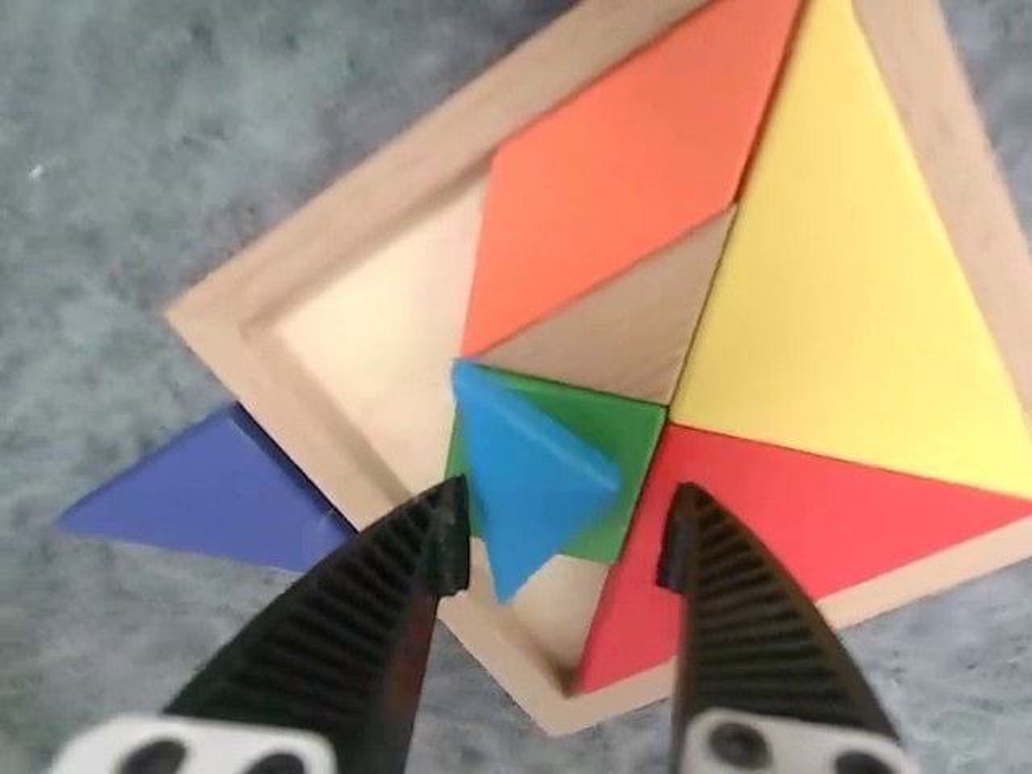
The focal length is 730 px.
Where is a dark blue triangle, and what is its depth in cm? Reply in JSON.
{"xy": [212, 492], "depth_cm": 14.6}
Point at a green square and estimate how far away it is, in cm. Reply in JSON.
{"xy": [621, 437], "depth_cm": 12.7}
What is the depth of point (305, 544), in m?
0.154
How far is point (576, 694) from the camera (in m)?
0.168
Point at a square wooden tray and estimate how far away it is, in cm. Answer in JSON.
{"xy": [347, 200], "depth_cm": 11.7}
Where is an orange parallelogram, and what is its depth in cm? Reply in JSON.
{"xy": [621, 179], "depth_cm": 10.9}
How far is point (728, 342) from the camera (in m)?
0.119
